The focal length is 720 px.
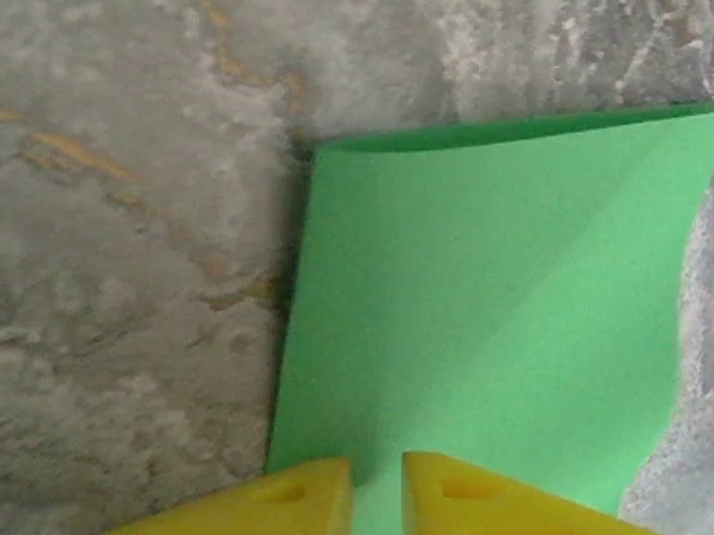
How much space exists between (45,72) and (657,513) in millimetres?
190

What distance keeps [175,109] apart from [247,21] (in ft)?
0.033

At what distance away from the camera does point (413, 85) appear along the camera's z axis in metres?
0.077

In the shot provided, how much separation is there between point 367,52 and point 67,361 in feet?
0.133

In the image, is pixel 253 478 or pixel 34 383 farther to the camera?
pixel 253 478

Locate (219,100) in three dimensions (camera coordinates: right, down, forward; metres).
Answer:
(-0.012, -0.015, 0.063)

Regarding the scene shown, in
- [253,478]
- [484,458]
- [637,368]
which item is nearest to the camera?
[253,478]

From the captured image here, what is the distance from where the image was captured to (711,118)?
4.88 inches

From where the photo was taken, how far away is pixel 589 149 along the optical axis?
102 mm

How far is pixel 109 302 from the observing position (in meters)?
0.063

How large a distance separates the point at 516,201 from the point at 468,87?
0.061ft

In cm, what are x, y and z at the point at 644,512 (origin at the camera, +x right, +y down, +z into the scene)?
(7.2, 6.1, 18.4)

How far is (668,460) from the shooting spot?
0.600ft

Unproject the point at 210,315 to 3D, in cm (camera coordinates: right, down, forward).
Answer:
(-1.4, 0.5, 7.1)

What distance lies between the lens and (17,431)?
62 mm

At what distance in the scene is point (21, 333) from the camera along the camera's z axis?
0.059m

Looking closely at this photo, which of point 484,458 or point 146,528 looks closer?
point 146,528

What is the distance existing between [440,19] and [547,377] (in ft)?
0.218

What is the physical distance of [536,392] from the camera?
0.392 feet

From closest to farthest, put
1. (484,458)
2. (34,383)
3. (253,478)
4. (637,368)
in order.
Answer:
(34,383) → (253,478) → (484,458) → (637,368)

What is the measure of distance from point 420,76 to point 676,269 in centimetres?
8.4

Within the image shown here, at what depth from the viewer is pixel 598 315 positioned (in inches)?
4.88
